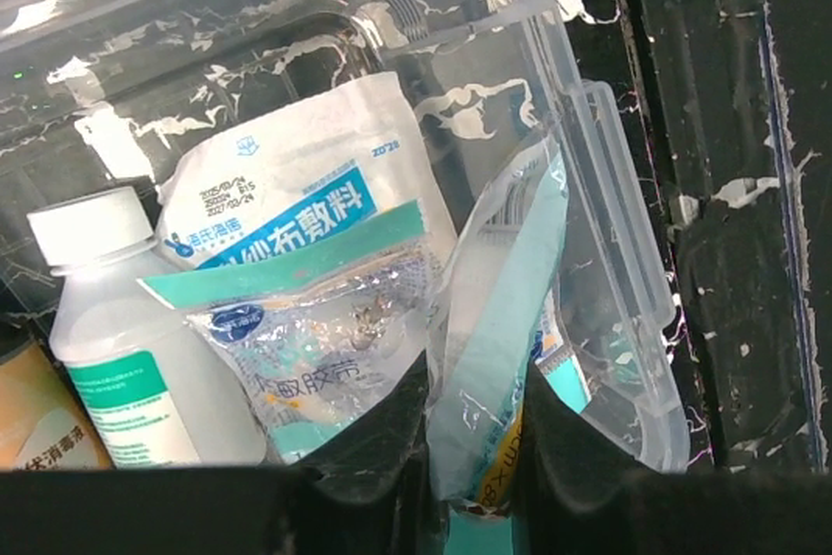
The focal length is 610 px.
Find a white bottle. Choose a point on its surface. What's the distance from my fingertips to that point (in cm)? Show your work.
Where the fingertips would meet: at (478, 364), depth: about 14.9 cm
White bottle: at (164, 403), depth: about 18.1 cm
Forward = object depth - fingertip depth = 18.1 - 14.9 = 3.2 cm
Right of the fingertips: about -9.4 cm
Down from the fingertips: about 1.6 cm
Distance = sqrt(forward^2 + right^2 + down^2) = sqrt(3.2^2 + (-9.4)^2 + 1.6^2) = 10.1 cm
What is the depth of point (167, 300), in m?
0.171
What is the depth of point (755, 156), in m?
0.303
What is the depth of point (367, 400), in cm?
20.3
